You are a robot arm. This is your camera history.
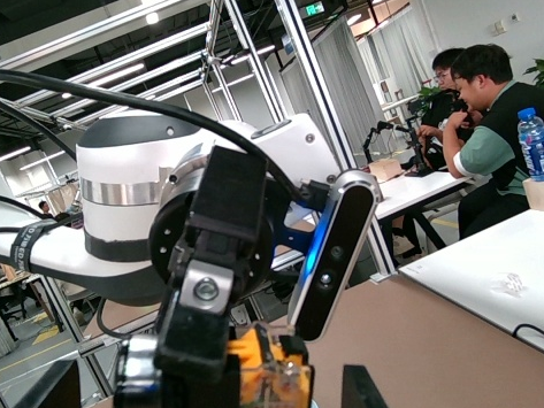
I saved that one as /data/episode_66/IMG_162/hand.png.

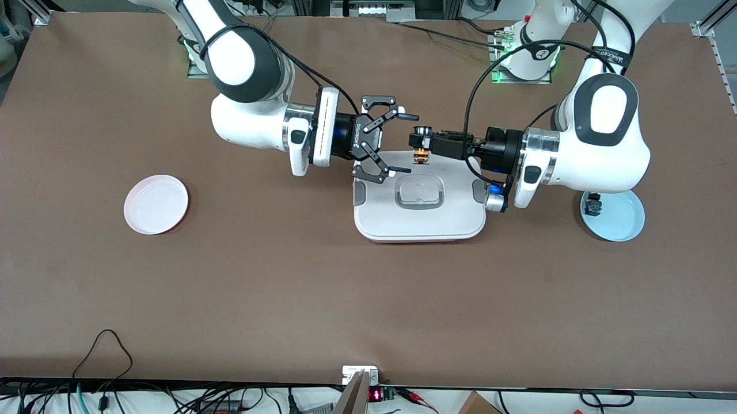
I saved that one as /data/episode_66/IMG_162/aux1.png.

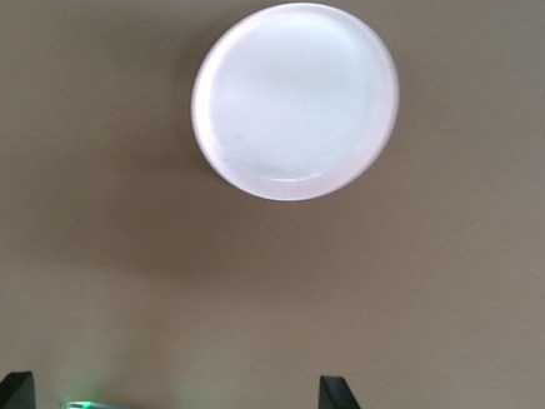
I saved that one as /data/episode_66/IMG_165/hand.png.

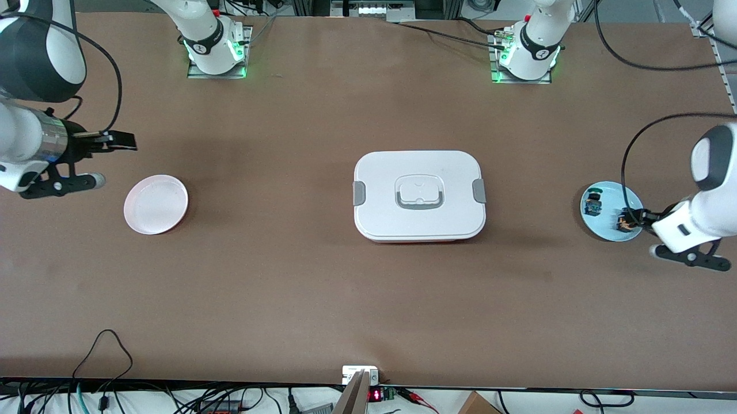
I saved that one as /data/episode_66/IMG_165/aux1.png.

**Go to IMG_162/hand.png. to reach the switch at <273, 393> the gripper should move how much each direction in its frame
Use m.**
Right: 0.02 m, down: 0.02 m, forward: 0.03 m

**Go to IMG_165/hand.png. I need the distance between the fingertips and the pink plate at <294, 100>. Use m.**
Approx. 0.35 m

